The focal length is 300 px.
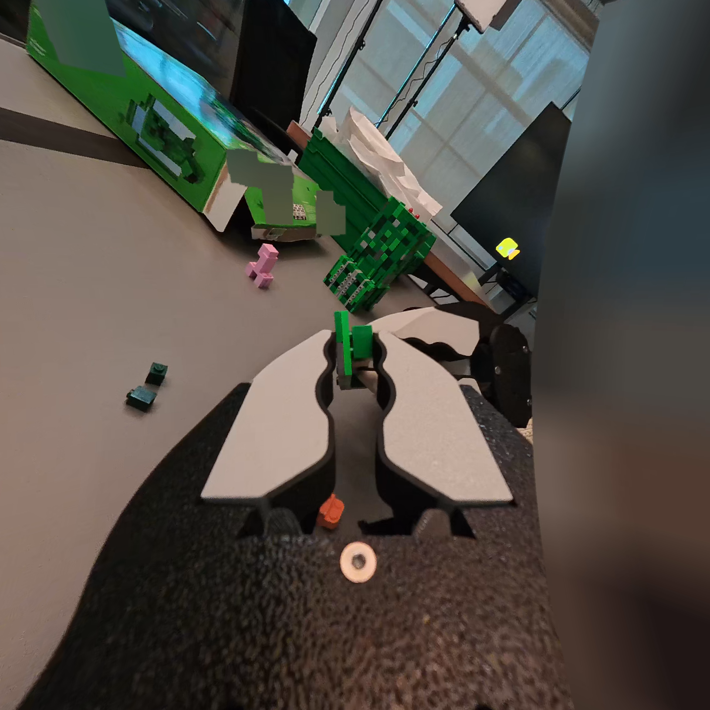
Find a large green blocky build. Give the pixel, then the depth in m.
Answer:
(380, 253), 0.400 m

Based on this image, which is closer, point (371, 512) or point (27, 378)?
point (27, 378)

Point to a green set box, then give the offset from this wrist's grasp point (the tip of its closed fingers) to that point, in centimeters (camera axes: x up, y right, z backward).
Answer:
(134, 115), offset (24.2, -23.1, -16.9)

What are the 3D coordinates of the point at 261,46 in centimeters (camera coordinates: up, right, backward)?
(105.7, -32.0, -102.1)

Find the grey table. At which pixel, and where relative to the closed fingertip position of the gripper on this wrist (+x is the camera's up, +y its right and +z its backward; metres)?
[115, 269], offset (0.051, -0.168, -0.065)

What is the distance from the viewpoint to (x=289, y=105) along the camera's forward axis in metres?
1.286

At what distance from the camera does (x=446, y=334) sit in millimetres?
186

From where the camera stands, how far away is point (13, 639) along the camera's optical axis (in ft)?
0.296

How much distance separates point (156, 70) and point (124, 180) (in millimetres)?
145

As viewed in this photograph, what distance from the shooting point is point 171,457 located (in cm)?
7.1

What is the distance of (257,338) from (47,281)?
12.8 cm

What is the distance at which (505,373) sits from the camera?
207 millimetres

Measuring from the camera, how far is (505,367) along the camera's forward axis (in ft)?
0.681

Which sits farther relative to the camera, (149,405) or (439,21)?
(439,21)

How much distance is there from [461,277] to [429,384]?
836 millimetres

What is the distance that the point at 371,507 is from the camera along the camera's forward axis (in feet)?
0.694

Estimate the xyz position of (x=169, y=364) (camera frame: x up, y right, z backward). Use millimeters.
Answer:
(-6, -116, -186)

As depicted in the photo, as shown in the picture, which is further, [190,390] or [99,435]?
[190,390]

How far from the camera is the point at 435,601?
45 millimetres

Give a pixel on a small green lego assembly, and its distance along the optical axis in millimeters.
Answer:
(351, 344), 143 millimeters

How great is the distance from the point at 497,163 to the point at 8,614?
3.056m
